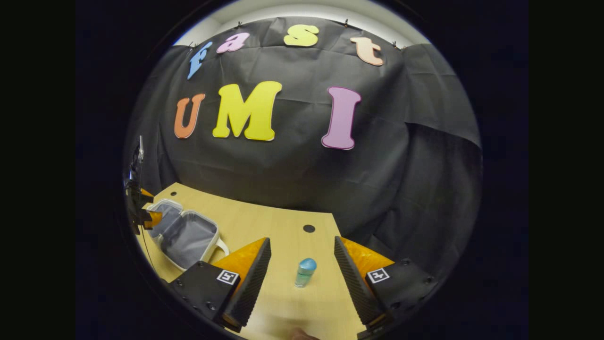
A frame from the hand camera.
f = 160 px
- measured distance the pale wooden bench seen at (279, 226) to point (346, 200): 0.375 m.
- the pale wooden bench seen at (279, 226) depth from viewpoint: 0.602 m.
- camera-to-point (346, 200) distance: 0.745 m.
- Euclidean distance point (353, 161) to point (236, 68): 0.832 m.
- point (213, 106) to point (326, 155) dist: 0.670 m.
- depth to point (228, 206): 0.676 m.
